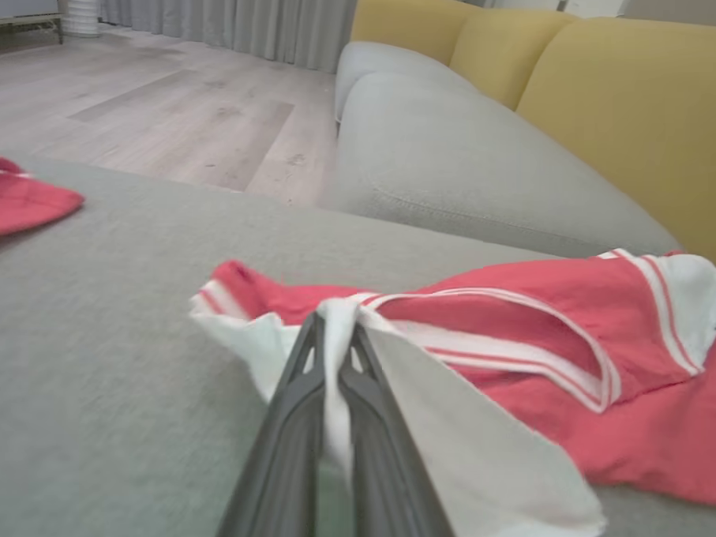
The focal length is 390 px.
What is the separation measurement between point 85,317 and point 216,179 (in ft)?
3.605

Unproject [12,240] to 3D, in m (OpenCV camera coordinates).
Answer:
(-0.209, -0.018, 0.216)

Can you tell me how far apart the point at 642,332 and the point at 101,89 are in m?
2.120

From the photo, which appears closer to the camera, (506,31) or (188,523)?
(188,523)

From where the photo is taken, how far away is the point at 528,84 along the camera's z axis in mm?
1450

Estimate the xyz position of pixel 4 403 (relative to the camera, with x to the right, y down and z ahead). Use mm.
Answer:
(-140, 54, 137)

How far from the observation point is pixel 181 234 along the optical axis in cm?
26.0

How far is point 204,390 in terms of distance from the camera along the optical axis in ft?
0.534

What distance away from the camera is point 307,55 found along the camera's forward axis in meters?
3.264

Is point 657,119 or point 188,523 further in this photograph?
point 657,119

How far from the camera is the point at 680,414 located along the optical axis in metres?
0.211

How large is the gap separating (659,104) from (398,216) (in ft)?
2.276

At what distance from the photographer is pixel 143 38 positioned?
286.7 cm

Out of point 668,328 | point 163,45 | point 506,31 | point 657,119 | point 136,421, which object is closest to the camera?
point 136,421

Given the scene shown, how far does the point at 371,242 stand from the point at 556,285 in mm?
135

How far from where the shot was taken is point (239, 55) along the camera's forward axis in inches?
120.28

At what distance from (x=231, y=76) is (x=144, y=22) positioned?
1460 millimetres

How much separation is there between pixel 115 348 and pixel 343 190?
1.594ft

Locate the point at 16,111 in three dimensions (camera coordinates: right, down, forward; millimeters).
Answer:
(-1210, -561, 1278)

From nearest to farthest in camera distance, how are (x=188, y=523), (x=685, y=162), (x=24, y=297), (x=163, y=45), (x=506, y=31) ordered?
(x=188, y=523) → (x=24, y=297) → (x=685, y=162) → (x=506, y=31) → (x=163, y=45)

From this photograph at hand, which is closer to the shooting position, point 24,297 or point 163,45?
point 24,297

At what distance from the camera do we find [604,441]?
0.179 metres

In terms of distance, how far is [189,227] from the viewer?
0.894 feet
